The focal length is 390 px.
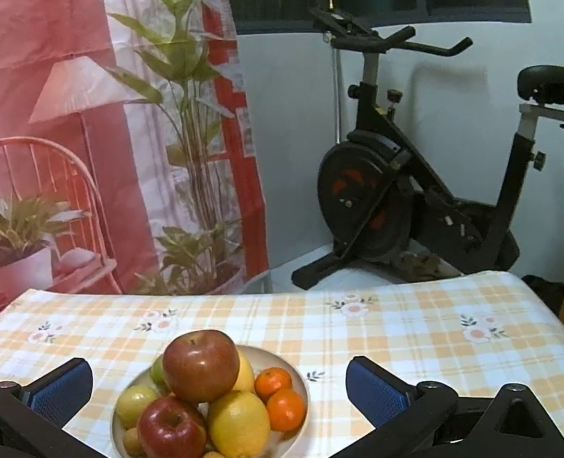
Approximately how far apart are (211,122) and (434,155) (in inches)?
35.42

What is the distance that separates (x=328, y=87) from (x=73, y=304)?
1.407m

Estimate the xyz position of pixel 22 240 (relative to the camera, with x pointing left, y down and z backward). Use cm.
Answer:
(51.5, 1.2, -65.5)

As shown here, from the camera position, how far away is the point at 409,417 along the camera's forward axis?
75 millimetres

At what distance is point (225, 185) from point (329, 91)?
0.847m

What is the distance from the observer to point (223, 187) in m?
1.053

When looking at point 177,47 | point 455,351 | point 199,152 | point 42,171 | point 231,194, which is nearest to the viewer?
point 455,351

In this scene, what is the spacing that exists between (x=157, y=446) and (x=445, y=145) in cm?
142.1

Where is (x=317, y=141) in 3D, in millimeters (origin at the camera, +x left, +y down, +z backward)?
(-159, -381, -1663)

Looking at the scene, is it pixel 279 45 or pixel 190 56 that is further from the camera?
pixel 279 45

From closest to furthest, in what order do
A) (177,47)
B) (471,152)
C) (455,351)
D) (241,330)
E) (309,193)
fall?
1. (455,351)
2. (241,330)
3. (177,47)
4. (471,152)
5. (309,193)

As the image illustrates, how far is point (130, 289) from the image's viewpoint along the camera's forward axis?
88.6 centimetres

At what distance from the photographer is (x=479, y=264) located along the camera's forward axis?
111.6 centimetres

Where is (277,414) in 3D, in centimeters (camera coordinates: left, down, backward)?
(0.0, 16.2, -31.4)

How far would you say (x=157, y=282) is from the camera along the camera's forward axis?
94.4 centimetres

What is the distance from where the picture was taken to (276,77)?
4.918 ft

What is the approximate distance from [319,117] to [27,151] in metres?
1.243

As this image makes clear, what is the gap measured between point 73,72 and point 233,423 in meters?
0.740

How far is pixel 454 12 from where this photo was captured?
1244mm

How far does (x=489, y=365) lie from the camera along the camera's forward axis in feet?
1.222

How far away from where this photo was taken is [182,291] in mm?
1003

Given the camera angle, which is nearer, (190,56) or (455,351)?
(455,351)

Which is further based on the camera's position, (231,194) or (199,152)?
(231,194)
